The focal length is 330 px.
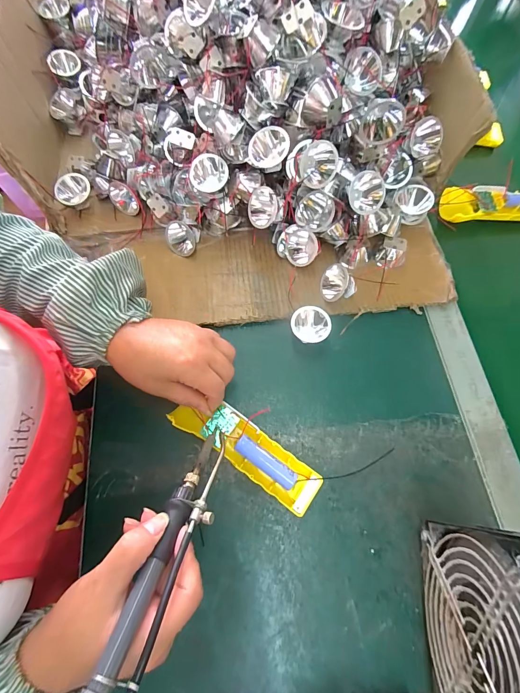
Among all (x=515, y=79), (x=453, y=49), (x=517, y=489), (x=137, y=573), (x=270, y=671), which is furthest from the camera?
(x=515, y=79)

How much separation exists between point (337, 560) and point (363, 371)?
0.617 ft

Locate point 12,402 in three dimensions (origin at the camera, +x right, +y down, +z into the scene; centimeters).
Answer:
(-17.6, 4.0, 23.1)

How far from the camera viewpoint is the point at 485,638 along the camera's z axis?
21.8 cm

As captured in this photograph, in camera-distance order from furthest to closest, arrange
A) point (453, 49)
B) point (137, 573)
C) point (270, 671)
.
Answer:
point (453, 49) → point (270, 671) → point (137, 573)

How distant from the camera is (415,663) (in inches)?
11.25

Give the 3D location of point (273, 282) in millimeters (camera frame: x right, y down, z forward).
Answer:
(17, -80, 413)

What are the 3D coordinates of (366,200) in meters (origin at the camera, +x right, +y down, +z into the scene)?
(0.120, -0.165, 0.373)

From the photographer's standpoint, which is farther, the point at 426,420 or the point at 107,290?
the point at 426,420

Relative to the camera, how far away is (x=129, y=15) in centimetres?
35.6

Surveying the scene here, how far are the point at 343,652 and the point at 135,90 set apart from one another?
24.70 inches

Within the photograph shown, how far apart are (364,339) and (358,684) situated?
312 millimetres

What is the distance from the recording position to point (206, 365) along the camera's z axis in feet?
0.937

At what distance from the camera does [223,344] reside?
0.318 meters

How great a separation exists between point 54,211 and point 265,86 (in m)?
0.299

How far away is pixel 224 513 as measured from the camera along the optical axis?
0.324 m

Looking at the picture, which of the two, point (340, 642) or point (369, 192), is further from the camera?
point (369, 192)

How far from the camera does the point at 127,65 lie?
378 millimetres

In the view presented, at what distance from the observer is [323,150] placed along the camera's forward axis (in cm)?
33.6

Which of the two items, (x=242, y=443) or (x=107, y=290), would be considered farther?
(x=242, y=443)

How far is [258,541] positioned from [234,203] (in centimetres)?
36.9

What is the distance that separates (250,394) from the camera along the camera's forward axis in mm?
371

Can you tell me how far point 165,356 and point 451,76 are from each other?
1.538 feet
